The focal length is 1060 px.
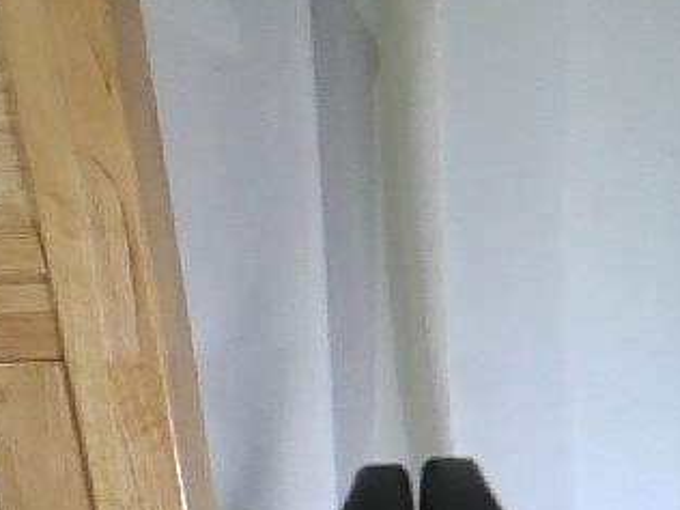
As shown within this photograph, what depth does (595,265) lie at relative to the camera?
0.809m

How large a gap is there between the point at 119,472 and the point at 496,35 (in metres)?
0.385

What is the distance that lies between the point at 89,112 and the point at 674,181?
1.401 ft

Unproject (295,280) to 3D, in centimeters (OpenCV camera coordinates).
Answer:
(-3.5, 2.1, 86.4)

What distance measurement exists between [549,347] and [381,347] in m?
0.140

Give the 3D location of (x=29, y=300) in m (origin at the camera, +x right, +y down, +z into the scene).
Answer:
(-0.180, 0.027, 0.638)

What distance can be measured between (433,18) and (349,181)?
0.497ft

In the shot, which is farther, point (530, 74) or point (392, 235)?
point (392, 235)

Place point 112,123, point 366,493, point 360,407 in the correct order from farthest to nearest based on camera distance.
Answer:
point 360,407 → point 112,123 → point 366,493

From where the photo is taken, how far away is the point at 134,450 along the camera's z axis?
658mm

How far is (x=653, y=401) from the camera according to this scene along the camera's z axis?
33.33 inches

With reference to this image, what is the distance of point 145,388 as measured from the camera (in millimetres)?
644

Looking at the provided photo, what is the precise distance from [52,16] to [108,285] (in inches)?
5.98

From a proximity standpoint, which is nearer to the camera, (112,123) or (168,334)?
(112,123)

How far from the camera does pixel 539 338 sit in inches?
32.97

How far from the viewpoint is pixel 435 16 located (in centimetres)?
74.2

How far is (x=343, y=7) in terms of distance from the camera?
779mm

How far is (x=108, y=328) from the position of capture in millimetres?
631

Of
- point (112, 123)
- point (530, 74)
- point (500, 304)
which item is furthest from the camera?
point (500, 304)

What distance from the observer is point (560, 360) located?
844mm

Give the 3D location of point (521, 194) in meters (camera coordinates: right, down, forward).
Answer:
(0.136, -0.045, 0.790)

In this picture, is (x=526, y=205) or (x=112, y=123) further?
(x=526, y=205)

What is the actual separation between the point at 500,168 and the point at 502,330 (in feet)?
0.442
